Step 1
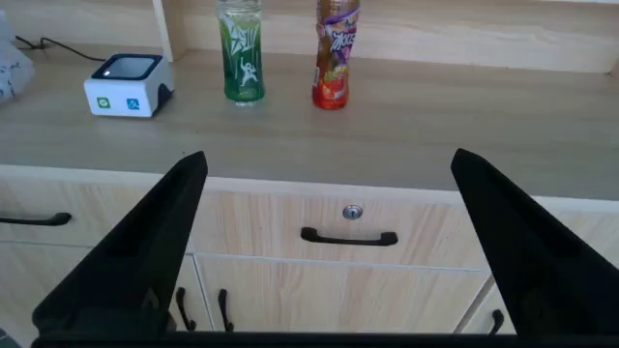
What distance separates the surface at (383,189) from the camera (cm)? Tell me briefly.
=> Around 32.9 centimetres.
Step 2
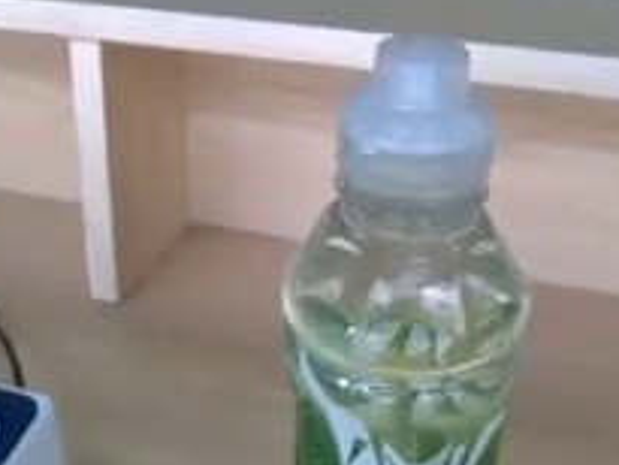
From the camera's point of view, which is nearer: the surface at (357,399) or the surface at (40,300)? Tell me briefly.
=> The surface at (357,399), by the look of it.
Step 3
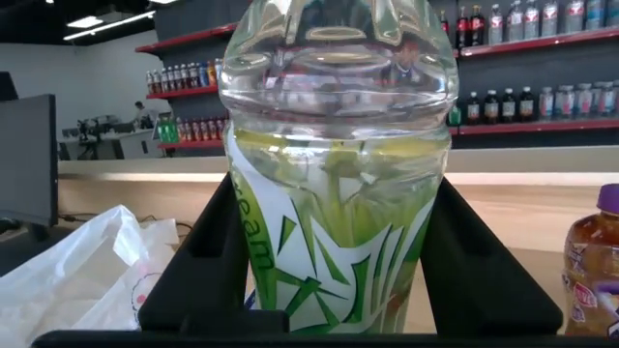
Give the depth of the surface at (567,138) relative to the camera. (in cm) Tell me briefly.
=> 152.4 centimetres.
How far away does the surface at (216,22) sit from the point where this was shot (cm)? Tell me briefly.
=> Estimated at 214.6 centimetres.
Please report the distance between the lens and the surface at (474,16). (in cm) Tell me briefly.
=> Approximately 158.6 centimetres.
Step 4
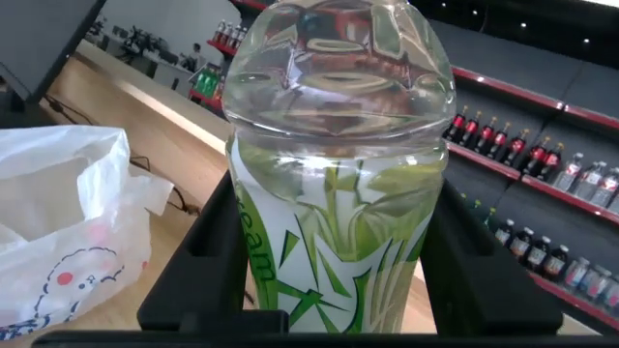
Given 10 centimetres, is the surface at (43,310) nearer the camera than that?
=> no
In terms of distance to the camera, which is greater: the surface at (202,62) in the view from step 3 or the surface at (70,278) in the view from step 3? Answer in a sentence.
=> It's the surface at (202,62) in the view from step 3.
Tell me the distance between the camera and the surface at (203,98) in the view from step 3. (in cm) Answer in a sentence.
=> The camera is 239.2 centimetres from the surface at (203,98) in the view from step 3.
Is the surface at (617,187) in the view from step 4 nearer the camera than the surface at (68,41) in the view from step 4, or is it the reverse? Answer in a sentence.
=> The surface at (68,41) in the view from step 4 is closer.
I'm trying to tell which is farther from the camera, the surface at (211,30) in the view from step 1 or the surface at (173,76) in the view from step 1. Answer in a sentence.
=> The surface at (211,30) in the view from step 1 is further.
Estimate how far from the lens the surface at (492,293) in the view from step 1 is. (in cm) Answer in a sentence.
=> That's 41.7 centimetres.
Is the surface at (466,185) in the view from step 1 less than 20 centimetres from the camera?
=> yes
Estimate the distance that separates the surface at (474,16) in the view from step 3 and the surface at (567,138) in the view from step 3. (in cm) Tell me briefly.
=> Straight line: 76.2 centimetres.
